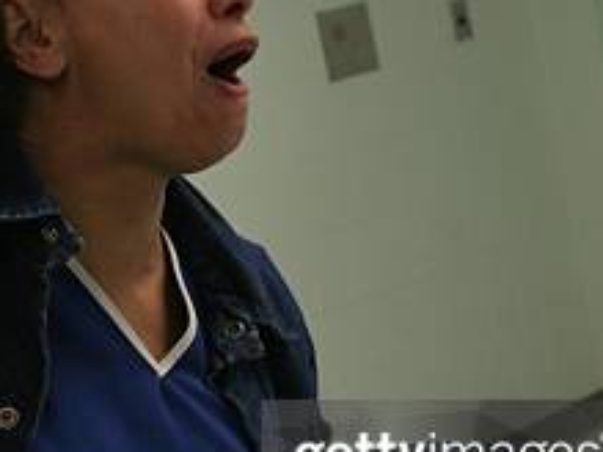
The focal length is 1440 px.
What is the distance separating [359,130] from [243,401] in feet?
8.90

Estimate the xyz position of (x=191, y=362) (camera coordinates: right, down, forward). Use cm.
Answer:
(-9, 11, 121)

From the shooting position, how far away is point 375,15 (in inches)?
155

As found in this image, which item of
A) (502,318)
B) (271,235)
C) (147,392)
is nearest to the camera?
(147,392)

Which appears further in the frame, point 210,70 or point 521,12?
point 521,12

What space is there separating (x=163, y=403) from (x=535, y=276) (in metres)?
3.34

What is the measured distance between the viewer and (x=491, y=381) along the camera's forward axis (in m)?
4.24

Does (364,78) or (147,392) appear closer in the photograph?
(147,392)

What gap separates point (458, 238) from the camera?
13.7 feet

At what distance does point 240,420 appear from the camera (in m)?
1.20

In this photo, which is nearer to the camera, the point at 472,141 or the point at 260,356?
the point at 260,356

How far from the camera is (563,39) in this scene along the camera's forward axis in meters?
4.35

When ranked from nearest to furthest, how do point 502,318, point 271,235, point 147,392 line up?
point 147,392 → point 271,235 → point 502,318

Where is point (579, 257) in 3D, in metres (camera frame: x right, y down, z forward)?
(0.82, 0.10, 4.47)

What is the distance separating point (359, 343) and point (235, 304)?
8.44 feet

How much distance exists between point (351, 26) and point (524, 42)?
73cm

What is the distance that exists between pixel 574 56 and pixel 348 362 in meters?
1.19

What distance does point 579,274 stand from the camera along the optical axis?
4482 millimetres

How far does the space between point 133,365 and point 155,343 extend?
60 millimetres

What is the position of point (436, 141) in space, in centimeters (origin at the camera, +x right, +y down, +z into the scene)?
(37, -23, 412)

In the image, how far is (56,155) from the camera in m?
1.25

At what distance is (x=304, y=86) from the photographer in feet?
12.3

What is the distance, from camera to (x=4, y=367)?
1070 millimetres
